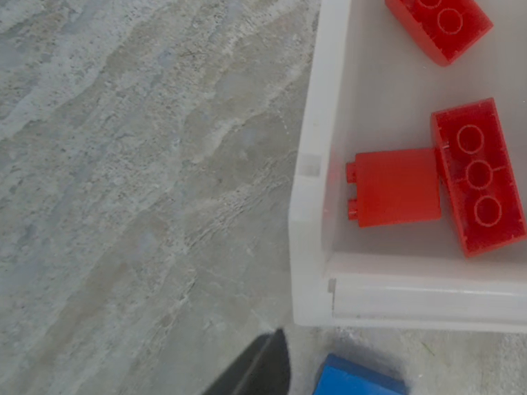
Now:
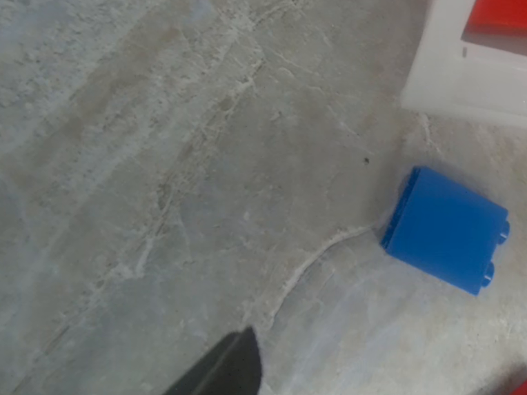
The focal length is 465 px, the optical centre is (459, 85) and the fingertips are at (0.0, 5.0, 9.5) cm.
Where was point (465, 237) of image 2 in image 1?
out of view
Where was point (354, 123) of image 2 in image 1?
[274, 321]
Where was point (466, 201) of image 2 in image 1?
[365, 392]
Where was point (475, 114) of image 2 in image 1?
[357, 323]
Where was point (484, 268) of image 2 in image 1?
out of view
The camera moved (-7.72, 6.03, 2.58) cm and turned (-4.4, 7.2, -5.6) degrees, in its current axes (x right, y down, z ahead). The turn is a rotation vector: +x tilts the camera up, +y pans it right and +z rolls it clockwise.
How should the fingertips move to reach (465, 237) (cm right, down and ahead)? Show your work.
Same point in image 1: out of view, so can't triangulate
Estimated depth ≈ 17.0 cm
Right of the camera ≈ 0.2 cm
Down from the camera ≈ 5.2 cm
From the fingertips = (right, down, depth) − fingertips = (0.2, 5.2, 17.0) − (0.0, 5.0, 9.5) = (0.2, 0.2, 7.5) cm
Would the fingertips close on that exact spot? no
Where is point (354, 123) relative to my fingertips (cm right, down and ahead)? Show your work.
Same point in image 1: (274, 321)
Lens distortion: small
Corrected for the turn = (274, 321) rotated by (4.4, -7.2, 5.6) degrees = (189, 269)
Parallax in x = 189 − 354 = -165 px
Pixels from centre = 189 − 459 = -270 px
Depth = (focal length × move right − pixels from centre × move ahead) ÷ parallax = (465 × (-7.72) − (-270) × 2.58) ÷ (-165) = (-3589.8 − (-696.6)) ÷ (-165) = -2893.2 ÷ (-165) = 17.5 cm
Right of the camera = (x − centre x) × depth ÷ focal length = (354 − 459) × 17.5 ÷ 465 = -4.0 cm
Down from the camera = (y − centre y) × depth ÷ focal length = (123 − 85) × 17.5 ÷ 465 = 1.4 cm
From the fingertips = (right, down, depth) − fingertips = (-4.0, 1.4, 17.5) − (0.0, 5.0, 9.5) = (-4.0, -3.6, 8.0) cm
Would the fingertips close on that exact spot? no
